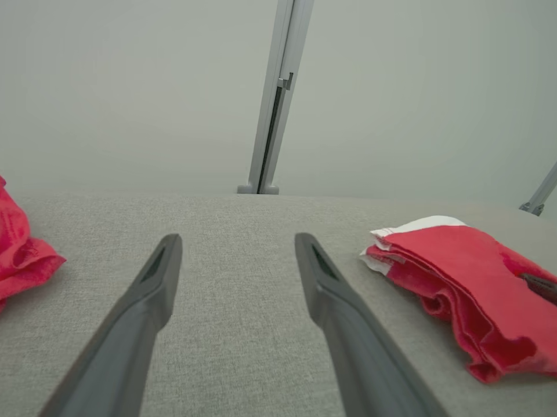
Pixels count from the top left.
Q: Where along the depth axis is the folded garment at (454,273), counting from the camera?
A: 0.223 meters.
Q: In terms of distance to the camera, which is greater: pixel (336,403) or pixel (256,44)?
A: Looks like pixel (256,44).
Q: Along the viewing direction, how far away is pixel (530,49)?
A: Estimated at 0.755 meters.
